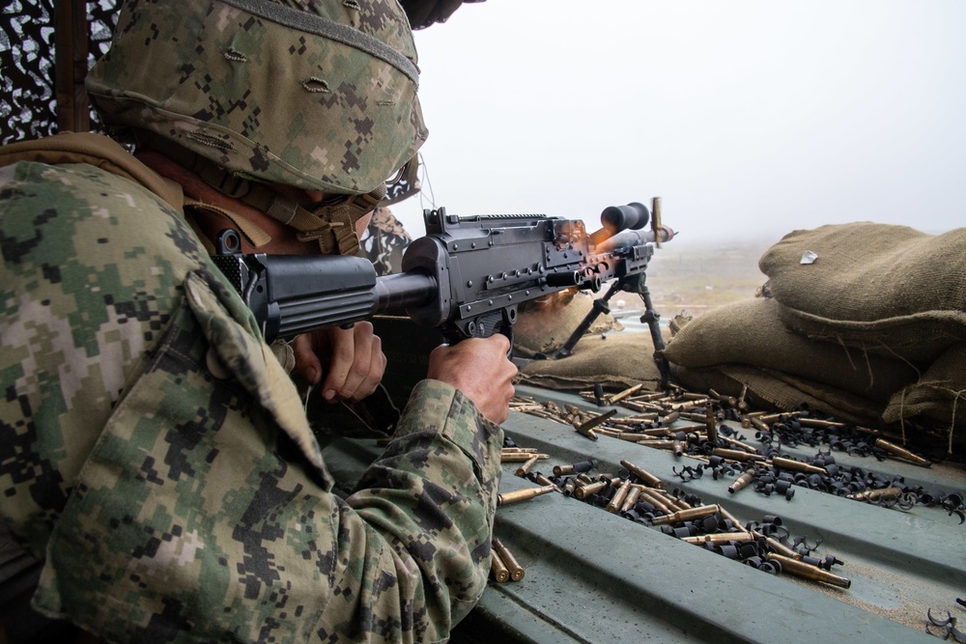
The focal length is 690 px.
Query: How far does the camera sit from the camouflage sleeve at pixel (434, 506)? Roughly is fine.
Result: 59 centimeters.
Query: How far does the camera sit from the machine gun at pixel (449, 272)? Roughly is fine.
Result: 96 centimeters.
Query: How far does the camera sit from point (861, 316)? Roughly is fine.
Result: 131 centimeters.
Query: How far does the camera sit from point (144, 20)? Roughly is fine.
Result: 61 centimeters.
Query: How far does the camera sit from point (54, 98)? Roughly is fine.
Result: 144 centimeters.
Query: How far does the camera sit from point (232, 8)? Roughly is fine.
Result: 60 centimeters.
